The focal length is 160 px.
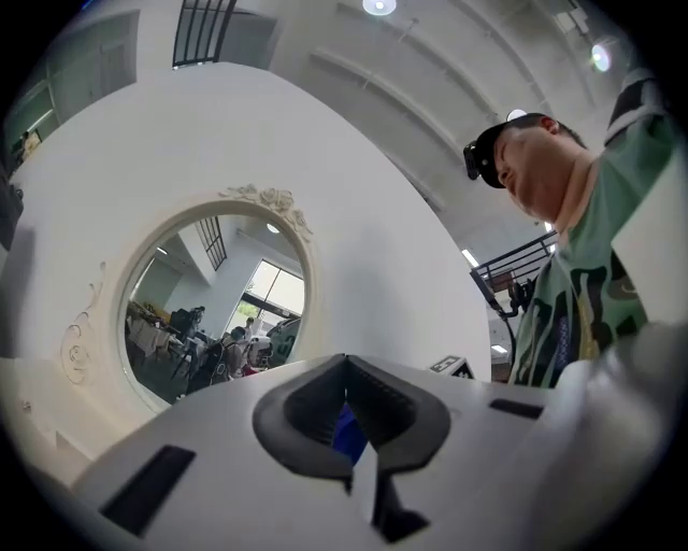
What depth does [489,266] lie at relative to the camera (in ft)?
9.723

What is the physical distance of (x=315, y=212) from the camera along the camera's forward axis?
55.3cm

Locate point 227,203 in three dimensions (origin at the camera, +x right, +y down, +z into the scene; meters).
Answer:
(-0.328, -0.202, 0.383)

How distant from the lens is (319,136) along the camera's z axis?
2.652 feet

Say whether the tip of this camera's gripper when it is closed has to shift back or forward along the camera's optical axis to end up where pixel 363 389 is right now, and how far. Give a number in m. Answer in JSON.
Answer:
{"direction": "back", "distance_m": 0.024}

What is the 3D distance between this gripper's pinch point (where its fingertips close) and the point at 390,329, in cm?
48.0

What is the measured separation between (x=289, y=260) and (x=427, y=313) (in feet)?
2.048

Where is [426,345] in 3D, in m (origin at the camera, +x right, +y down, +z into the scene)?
(0.351, 0.299, 0.606)

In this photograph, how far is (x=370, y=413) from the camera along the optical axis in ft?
0.260

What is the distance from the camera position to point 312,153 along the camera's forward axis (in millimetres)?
694

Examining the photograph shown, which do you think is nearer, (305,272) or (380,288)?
(305,272)

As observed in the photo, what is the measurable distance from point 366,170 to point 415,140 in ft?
13.617

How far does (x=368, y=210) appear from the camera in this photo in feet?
2.383

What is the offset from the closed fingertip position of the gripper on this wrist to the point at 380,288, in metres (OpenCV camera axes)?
(0.127, -0.003, 0.469)

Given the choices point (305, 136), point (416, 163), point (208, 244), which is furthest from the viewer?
point (416, 163)

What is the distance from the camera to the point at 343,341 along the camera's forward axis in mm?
439

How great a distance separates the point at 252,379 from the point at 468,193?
5.933 meters

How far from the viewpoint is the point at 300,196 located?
0.546 m

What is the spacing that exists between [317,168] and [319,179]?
8.1 centimetres

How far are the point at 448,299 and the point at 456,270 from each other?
353 mm

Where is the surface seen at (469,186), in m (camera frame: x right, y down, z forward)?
(3.730, -2.608, 3.720)

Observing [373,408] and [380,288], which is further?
[380,288]

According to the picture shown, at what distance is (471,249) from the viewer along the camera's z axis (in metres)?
4.704

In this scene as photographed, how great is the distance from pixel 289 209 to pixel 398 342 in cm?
57.2

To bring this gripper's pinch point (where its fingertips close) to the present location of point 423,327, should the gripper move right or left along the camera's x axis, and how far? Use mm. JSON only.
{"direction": "right", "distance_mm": 334}

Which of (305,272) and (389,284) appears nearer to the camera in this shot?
(305,272)

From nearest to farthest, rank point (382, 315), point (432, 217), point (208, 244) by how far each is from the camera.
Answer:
point (208, 244) < point (382, 315) < point (432, 217)
